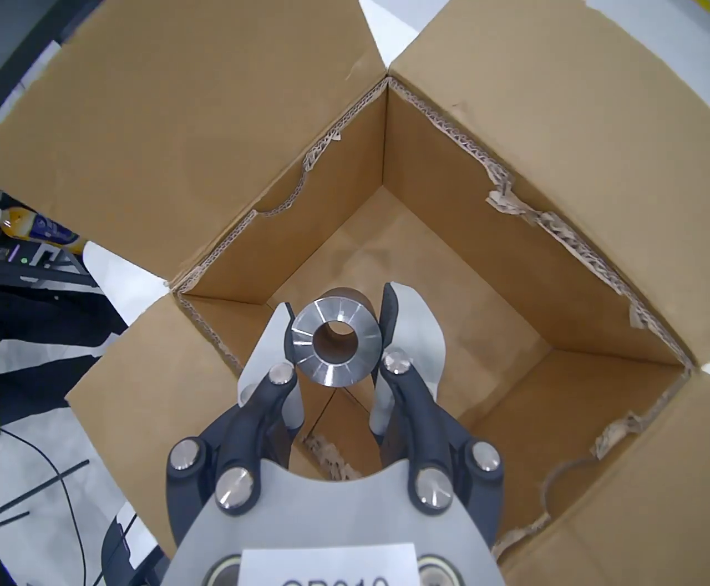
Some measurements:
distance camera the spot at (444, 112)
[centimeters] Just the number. 18.6
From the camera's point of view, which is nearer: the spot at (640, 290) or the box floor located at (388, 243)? spot at (640, 290)
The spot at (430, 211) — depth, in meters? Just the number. 0.297
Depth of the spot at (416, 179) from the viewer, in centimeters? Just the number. 26.5
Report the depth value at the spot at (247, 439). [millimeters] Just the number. 66
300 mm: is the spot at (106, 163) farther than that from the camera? nope
